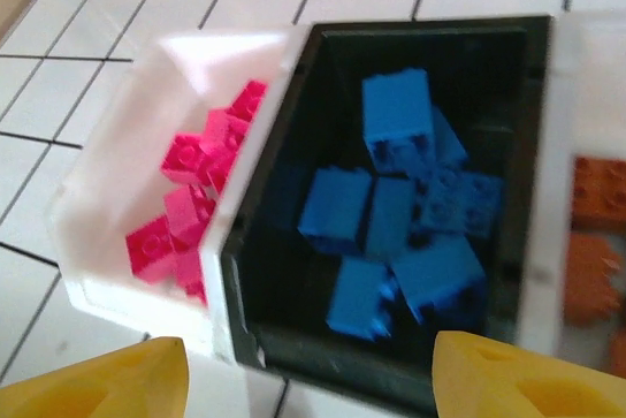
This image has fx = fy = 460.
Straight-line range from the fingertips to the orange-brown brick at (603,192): 0.185 m.
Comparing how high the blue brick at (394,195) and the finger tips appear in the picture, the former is higher.
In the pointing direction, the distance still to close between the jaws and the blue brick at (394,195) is 0.138 m.
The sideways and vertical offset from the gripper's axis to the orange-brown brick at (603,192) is 0.140 m to the right and 0.022 m down.
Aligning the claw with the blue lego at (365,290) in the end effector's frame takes 0.027 m to the right and 0.056 m down.
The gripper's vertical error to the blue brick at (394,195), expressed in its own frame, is 0.032 m down.
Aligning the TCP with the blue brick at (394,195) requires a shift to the right.
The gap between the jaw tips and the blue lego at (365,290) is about 0.111 m.
